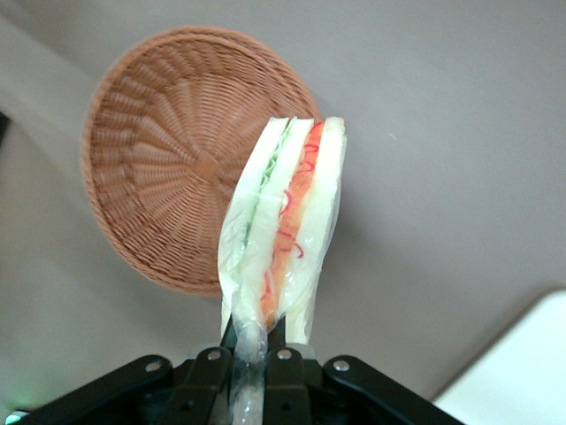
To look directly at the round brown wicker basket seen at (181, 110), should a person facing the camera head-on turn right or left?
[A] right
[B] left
A
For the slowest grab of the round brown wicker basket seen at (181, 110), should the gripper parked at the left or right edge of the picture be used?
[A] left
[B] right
B
